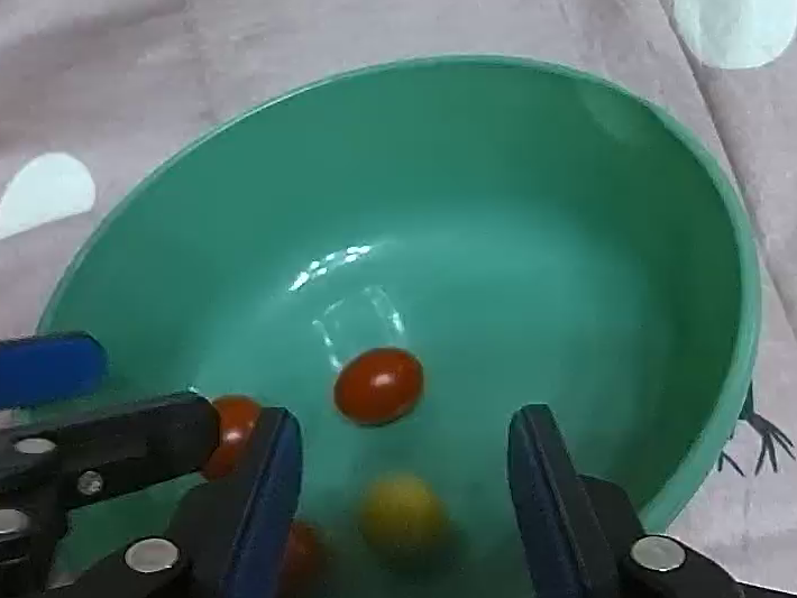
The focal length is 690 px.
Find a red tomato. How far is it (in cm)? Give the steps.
Pixel: (379, 386)
Edges: (338, 406), (420, 365)
Size in the image = sqrt((420 - 338)**2 + (406 - 365)**2) = 92 px
Actual size ~ 3.1 cm
Depth = focal length * actual size / size in the image = 690 * 3.1 / 92 = 23.2 cm
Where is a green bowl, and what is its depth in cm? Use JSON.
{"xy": [516, 223], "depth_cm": 26.2}
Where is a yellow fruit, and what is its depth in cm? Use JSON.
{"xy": [404, 523], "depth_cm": 18.8}
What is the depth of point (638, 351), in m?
0.219
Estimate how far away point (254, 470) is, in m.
0.098
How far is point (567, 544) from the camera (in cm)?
8.2
